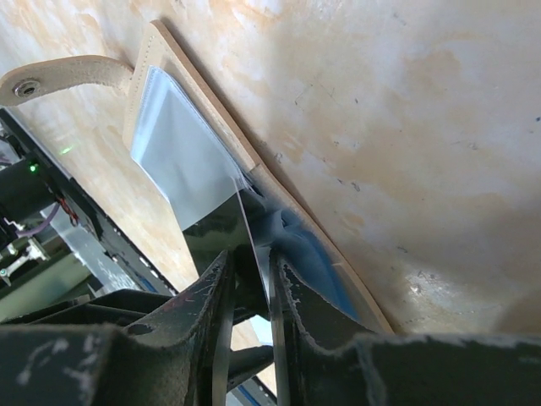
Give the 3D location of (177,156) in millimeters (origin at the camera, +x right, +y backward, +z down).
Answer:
(-39, -151, -20)

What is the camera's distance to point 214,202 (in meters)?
0.145

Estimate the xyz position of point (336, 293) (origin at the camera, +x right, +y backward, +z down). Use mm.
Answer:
(23, -127, 31)

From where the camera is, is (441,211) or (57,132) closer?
(441,211)

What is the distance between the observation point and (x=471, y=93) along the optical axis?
0.067 meters

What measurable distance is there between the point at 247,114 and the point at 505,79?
7.2 cm

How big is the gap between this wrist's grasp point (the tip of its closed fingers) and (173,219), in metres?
0.099

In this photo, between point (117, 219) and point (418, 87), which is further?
point (117, 219)

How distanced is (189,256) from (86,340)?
228mm

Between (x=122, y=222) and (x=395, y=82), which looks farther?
(x=122, y=222)

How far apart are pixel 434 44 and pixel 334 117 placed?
0.099 feet

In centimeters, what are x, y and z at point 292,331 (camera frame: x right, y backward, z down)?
(0.4, -7.2, 2.5)

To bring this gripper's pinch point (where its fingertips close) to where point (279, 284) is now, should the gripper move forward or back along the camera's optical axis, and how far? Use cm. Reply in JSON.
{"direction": "back", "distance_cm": 4.5}

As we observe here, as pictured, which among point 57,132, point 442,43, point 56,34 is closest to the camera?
point 442,43

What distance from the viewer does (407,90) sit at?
75 millimetres

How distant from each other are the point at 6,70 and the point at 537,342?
406 millimetres

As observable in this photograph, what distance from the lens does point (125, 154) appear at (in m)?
0.221

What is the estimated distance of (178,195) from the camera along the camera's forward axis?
0.557ft

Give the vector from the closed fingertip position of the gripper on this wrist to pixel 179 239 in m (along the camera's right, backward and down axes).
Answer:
(-0.055, -0.099, 0.003)

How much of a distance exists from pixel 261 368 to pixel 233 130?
4.06 inches

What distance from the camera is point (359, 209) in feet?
0.347

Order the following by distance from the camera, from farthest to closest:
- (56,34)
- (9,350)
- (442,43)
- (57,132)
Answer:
(57,132)
(56,34)
(442,43)
(9,350)

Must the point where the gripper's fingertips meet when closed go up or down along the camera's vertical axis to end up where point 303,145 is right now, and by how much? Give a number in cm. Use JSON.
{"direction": "up", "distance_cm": 3.8}

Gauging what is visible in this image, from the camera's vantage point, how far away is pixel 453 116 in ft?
0.236

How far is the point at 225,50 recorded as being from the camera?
10.6 centimetres

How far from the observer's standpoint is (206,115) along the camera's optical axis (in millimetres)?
123
